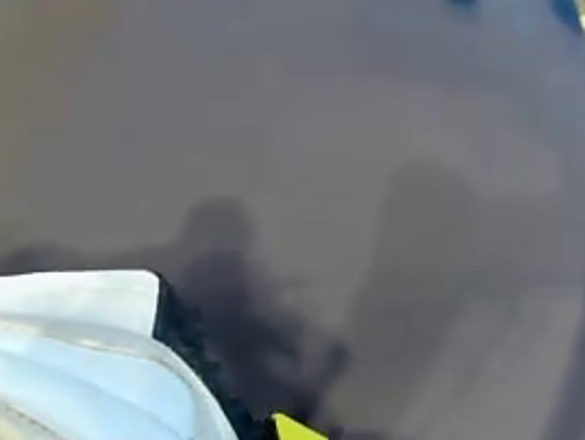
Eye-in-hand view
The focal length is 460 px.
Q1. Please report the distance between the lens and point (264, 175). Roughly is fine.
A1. 49 centimeters.

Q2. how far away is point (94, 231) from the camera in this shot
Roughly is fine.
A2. 45 centimeters.

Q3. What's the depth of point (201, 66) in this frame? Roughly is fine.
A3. 49 centimeters.

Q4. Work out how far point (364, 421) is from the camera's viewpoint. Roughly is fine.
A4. 48 centimeters.

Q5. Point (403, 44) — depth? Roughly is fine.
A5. 54 centimeters.

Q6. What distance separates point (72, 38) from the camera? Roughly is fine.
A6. 48 centimeters.

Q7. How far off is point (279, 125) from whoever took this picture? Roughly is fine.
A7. 50 centimeters.

